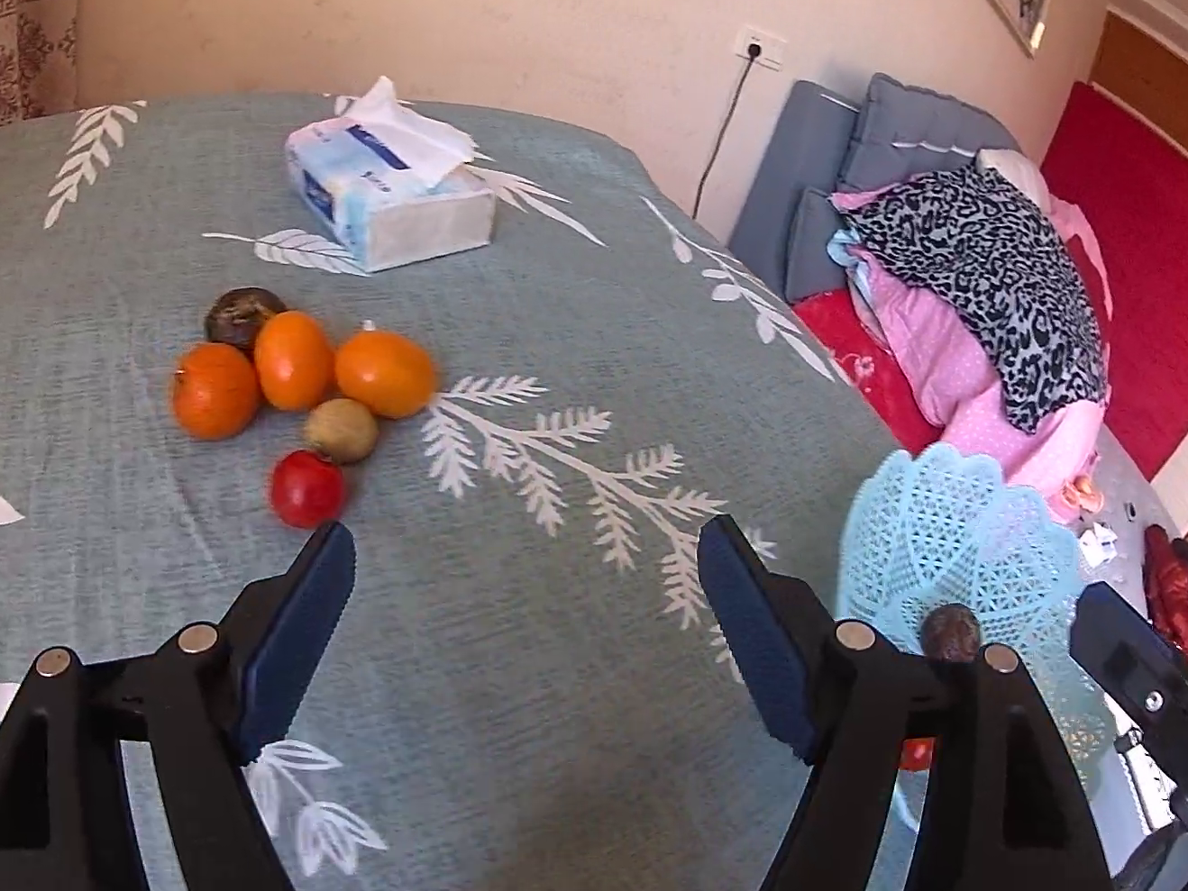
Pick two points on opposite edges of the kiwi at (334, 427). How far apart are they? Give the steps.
Actual size ~ 2.9 cm
Endpoints: (308, 414), (374, 447)
Apparent size = sqrt((374 - 308)**2 + (447 - 414)**2) = 74 px
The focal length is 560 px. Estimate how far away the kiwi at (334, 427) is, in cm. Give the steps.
Distance = focal length * actual size / apparent size = 560 * 2.9 / 74 = 21.9 cm
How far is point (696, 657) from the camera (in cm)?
19.0
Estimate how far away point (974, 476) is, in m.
0.229
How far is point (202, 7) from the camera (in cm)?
71.2
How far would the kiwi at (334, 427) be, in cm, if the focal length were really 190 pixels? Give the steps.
Distance = focal length * actual size / apparent size = 190 * 2.9 / 74 = 7.4 cm
